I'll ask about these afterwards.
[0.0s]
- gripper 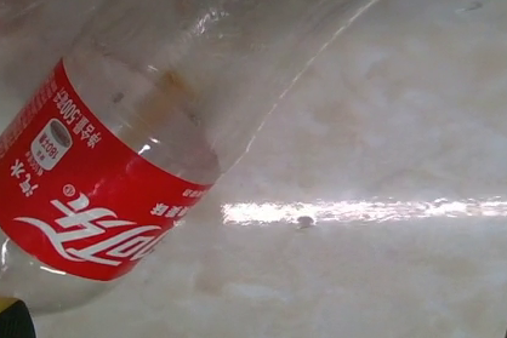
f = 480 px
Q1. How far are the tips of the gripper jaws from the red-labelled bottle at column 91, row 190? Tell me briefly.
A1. About 2.5 inches.

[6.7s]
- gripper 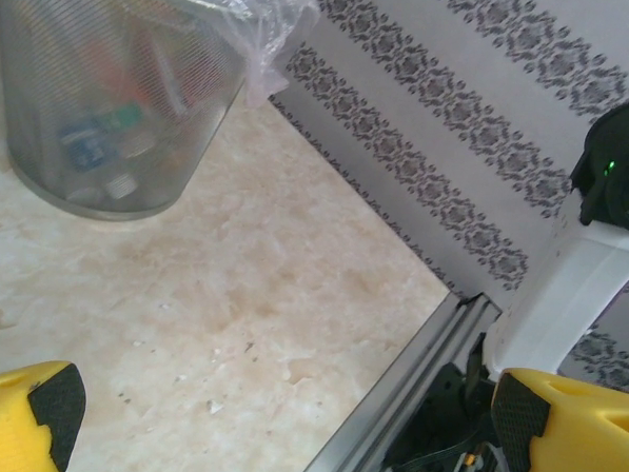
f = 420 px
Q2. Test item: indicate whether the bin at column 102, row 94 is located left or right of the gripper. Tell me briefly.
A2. Left, judging by the image.

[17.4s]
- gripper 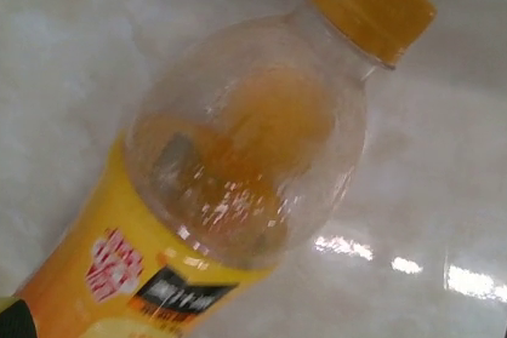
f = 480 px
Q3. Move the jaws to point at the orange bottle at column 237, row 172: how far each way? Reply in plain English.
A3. 0.3 inches left and 0.5 inches up to line up with the orange bottle at column 237, row 172.

